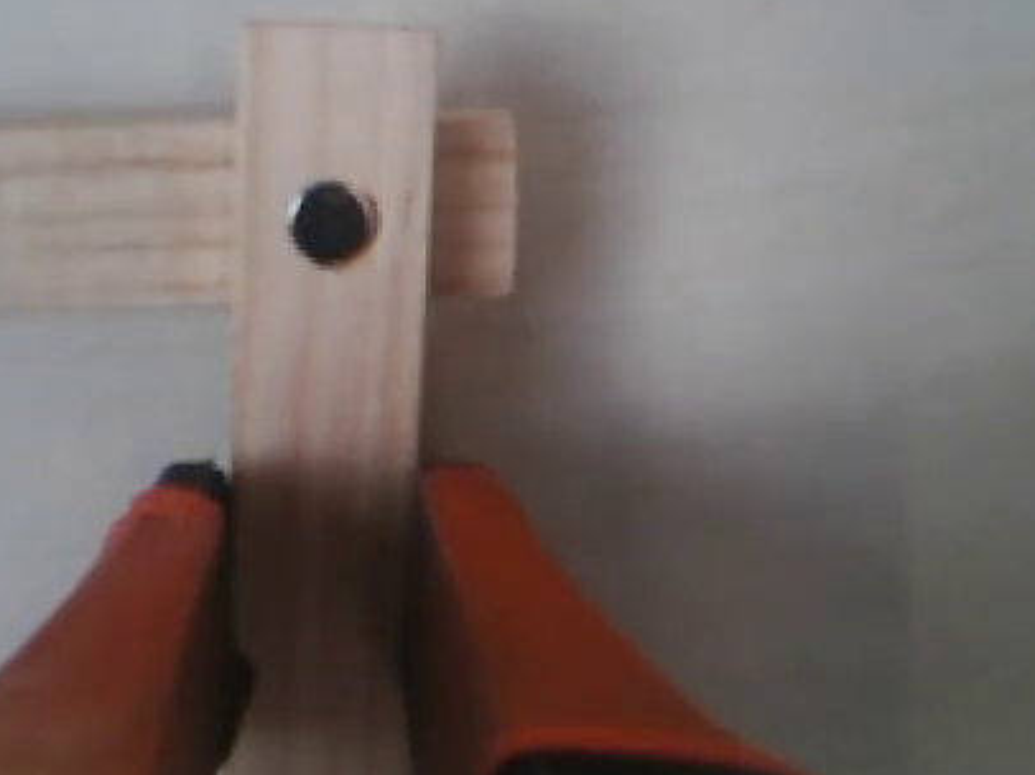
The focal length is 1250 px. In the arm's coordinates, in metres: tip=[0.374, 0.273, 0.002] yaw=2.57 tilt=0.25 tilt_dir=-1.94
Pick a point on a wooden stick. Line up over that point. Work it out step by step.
Wooden stick: at (330, 330)
Where the gripper would land: (327, 554)
Gap right in the picture ≈ 0.000 m
Gap up in the picture ≈ 0.024 m
Picture right, in the arm's axes = (cos(yaw), sin(yaw)) = (cos(2.57), sin(2.57)) = (-0.841, 0.541)
Picture up, in the arm's axes = (-sin(yaw), cos(yaw)) = (-0.541, -0.841)
Move = gap right * picture right + gap up * picture up = 0.000 * (-0.841, 0.541) + 0.024 * (-0.541, -0.841) = (-0.013, -0.020) m
New position = tip + move = (0.374, 0.273) + (-0.013, -0.020) = (0.361, 0.253) m
Distance to move = sqrt((-0.013)^2 + (-0.020)^2) = 0.024 m
Already lined up (within 0.02 m)? 0.024 >= 0.02, so no
